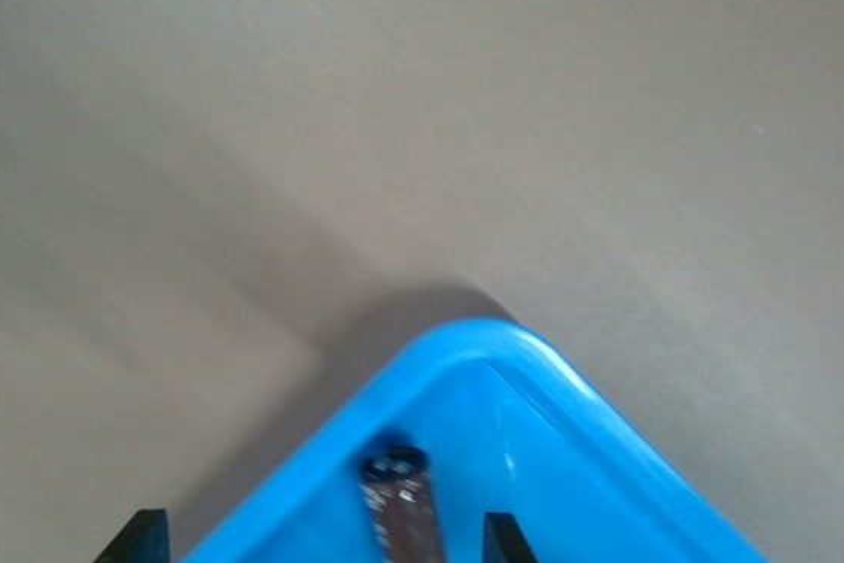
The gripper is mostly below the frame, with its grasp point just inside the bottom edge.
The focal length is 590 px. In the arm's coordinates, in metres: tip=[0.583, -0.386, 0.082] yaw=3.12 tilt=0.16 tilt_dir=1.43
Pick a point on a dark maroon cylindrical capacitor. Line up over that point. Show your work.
Dark maroon cylindrical capacitor: pixel (396, 483)
Where the gripper would land: (336, 459)
Offset right in the image ≈ 0.022 m
Offset up in the image ≈ -0.013 m
Image right, in the arm's axes = (cos(yaw), sin(yaw)) = (cos(3.12), sin(3.12)) = (-1.000, 0.022)
Image up, in the arm's axes = (-sin(yaw), cos(yaw)) = (-0.022, -1.000)
Move = offset right × image right + offset up × image up = 0.022 × (-1.000, 0.022) + (-0.013) × (-0.022, -1.000) = (-0.022, 0.013) m
Goal = tip + move = (0.583, -0.386) + (-0.022, 0.013) = (0.561, -0.373) m
Length of the move = √((-0.022)² + 0.013²) = 0.026 m
Lined up already (within 0.02 m)? 0.026 ≥ 0.02, so no
